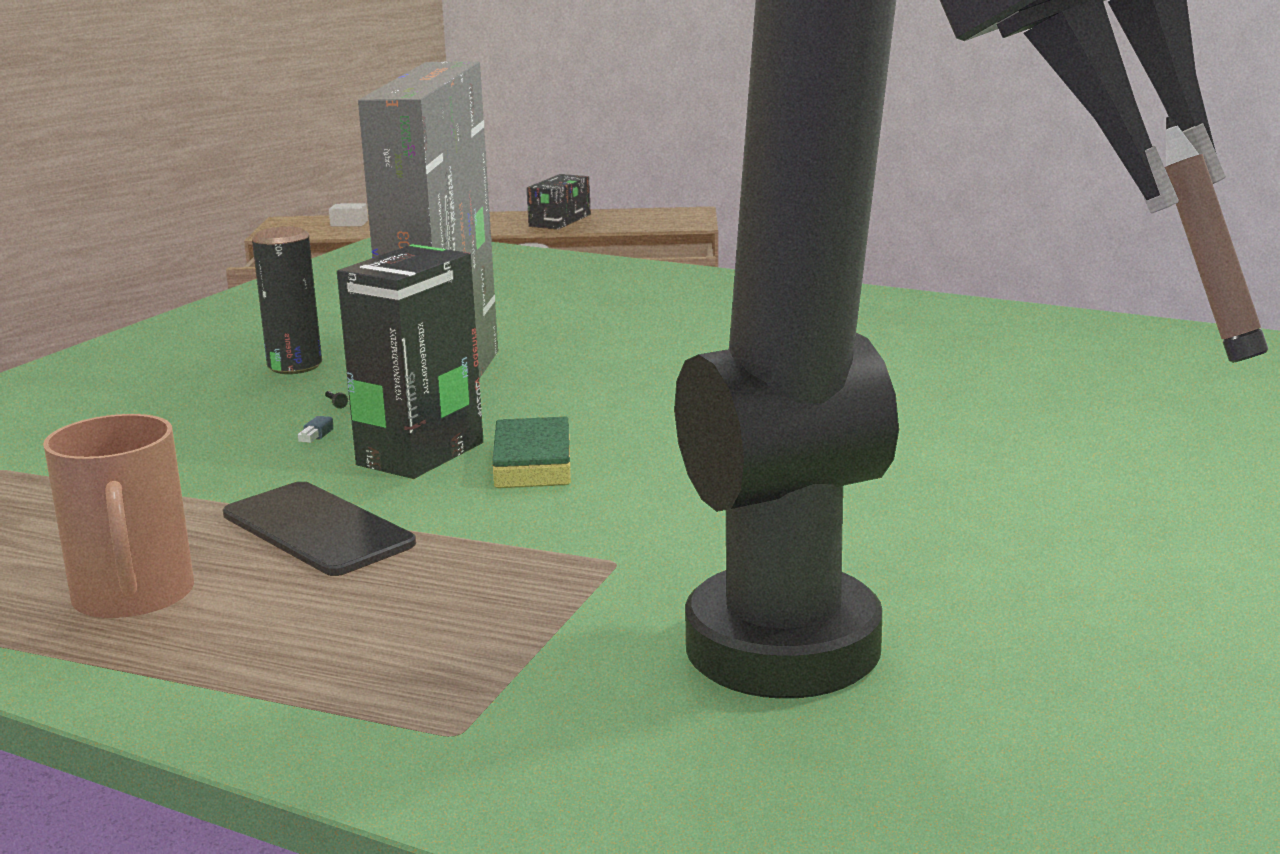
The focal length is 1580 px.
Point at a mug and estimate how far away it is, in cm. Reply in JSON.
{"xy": [120, 514], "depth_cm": 99.4}
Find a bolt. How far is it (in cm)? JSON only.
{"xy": [337, 399], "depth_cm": 141.4}
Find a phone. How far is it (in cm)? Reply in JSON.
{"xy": [319, 528], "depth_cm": 115.5}
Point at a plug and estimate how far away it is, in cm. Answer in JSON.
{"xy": [316, 429], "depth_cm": 134.4}
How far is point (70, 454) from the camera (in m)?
1.069
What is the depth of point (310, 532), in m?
1.149
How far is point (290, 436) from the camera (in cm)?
135.8
